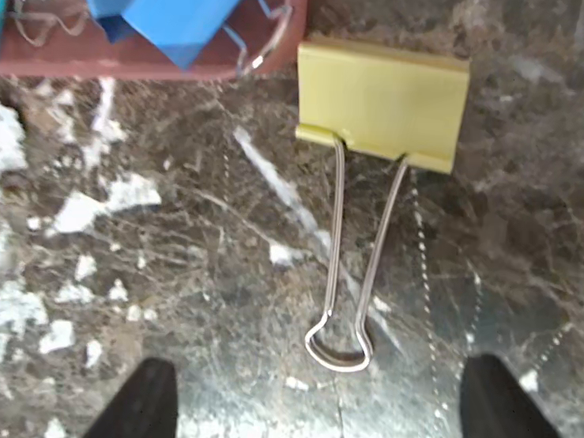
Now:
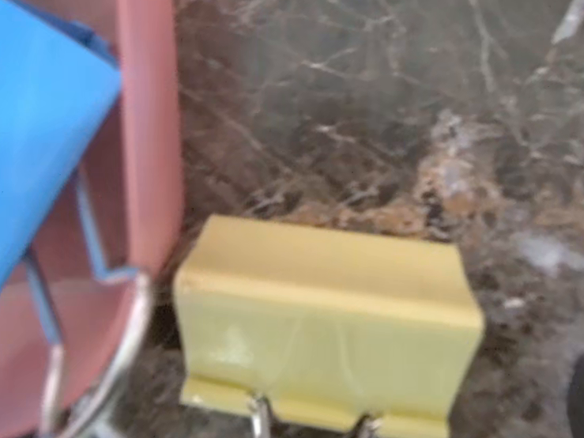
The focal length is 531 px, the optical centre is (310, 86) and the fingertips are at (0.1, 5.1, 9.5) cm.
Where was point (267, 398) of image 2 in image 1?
[345, 137]
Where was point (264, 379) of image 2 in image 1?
[344, 127]
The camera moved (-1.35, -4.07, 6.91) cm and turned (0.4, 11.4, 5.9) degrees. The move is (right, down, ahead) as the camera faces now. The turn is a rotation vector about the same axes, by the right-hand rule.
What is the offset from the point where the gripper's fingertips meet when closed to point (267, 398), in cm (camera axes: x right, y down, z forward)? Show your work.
In image 1: (345, 137)
Lens distortion: small
Corrected for the turn = (345, 137) rotated by (-0.4, -11.4, -5.9) degrees = (244, 143)
Shift in y = 143 − 398 = -255 px
Pixels from centre = 143 − 86 = 57 px
Depth = (focal length × move down − pixels from centre × move ahead) ÷ shift = (531 × (-4.07) − 57 × 6.91) ÷ (-255) = (-2161.17 − 393.87) ÷ (-255) = -2555.04 ÷ (-255) = 10.0 cm
Right of the camera ≈ -0.8 cm
Down from the camera ≈ 5.5 cm
Offset = (right, down, depth) − fingertips = (-0.8, 5.5, 10.0) − (0.1, 5.1, 9.5) = (-0.9, 0.4, 0.5) cm
If I closed now, would that point be between the fingertips? yes
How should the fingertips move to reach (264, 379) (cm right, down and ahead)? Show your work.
In image 1: (344, 127)
Lens distortion: small
Corrected for the turn = (344, 127) rotated by (-0.4, -11.4, -5.9) degrees = (242, 133)
Shift in y = 133 − 379 = -246 px
Pixels from centre = 133 − 86 = 47 px
Depth = (focal length × move down − pixels from centre × move ahead) ÷ shift = (531 × (-4.07) − 47 × 6.91) ÷ (-246) = (-2161.17 − 324.77) ÷ (-246) = -2485.94 ÷ (-246) = 10.1 cm
Right of the camera ≈ -0.9 cm
Down from the camera ≈ 5.2 cm
Offset = (right, down, depth) − fingertips = (-0.9, 5.2, 10.1) − (0.1, 5.1, 9.5) = (-1.0, 0.1, 0.6) cm
If I closed now, would that point be between the fingertips? yes
